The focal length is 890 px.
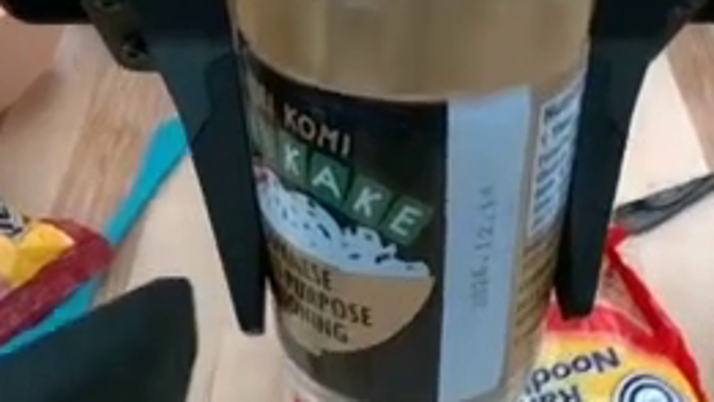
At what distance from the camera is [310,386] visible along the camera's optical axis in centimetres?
18.1

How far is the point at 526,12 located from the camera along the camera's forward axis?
121mm

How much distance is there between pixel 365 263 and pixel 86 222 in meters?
0.30

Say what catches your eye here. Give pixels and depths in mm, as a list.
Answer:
- brown jar (417,113): 128 mm

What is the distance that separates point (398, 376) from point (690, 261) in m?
0.24

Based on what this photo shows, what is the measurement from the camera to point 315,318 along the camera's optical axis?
0.17 m

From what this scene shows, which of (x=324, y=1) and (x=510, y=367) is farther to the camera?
(x=510, y=367)

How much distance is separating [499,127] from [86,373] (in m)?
0.07

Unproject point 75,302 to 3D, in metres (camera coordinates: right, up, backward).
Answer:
(-0.117, -0.042, -0.383)

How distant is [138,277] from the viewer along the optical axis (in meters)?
0.40

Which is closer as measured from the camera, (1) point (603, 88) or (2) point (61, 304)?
(1) point (603, 88)

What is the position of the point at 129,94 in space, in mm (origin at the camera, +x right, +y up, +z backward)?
(-121, 58, -488)

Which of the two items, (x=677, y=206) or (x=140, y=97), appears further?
(x=140, y=97)

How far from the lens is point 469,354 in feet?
0.53

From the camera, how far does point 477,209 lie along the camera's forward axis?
14.1cm

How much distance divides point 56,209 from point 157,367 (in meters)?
0.35

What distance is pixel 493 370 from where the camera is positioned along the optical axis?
0.553 feet

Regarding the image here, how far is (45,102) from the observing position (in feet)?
1.61
